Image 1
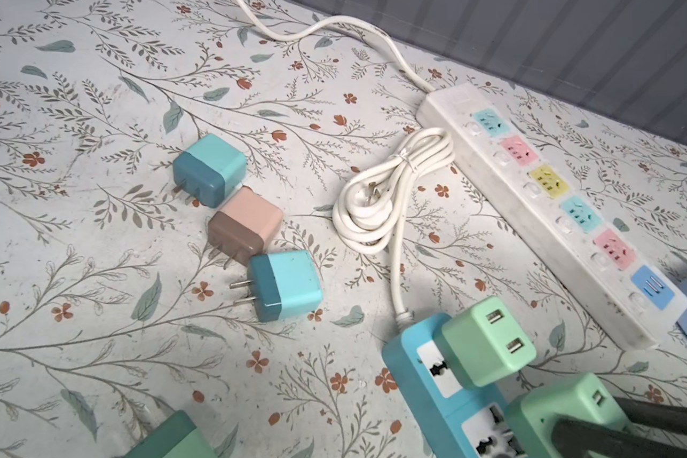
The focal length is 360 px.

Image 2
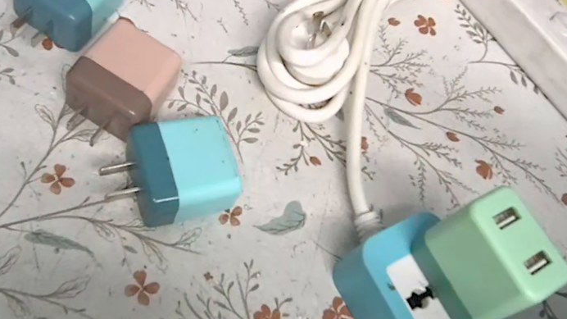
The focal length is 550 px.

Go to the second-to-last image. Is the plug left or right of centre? right
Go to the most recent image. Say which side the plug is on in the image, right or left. right
